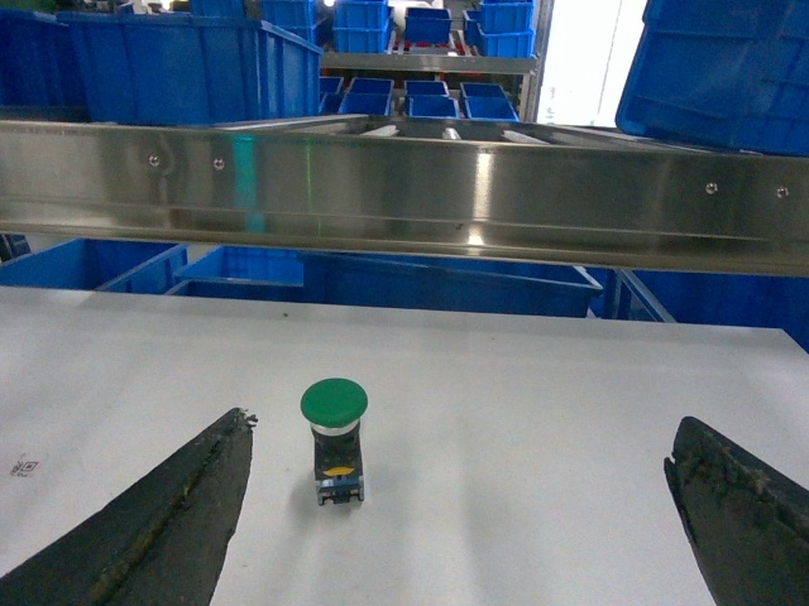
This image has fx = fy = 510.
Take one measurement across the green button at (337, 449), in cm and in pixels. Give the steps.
Physical size ≈ 7.8 cm
Opposite edges: (331, 378), (343, 501)
Size in the image = √((343 − 331)² + (501 − 378)²) = 124 px
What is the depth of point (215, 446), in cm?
8.6
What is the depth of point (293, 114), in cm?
105.4
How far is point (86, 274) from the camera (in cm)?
147.8
